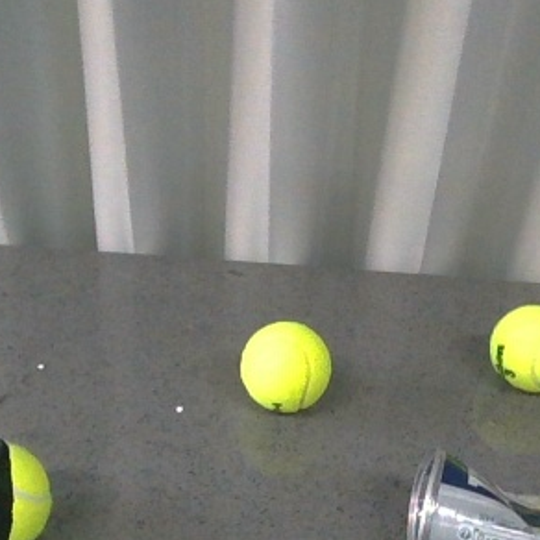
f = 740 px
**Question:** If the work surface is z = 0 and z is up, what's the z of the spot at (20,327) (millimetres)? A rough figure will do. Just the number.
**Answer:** 0

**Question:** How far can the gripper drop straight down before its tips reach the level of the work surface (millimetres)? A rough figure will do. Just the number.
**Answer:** 278

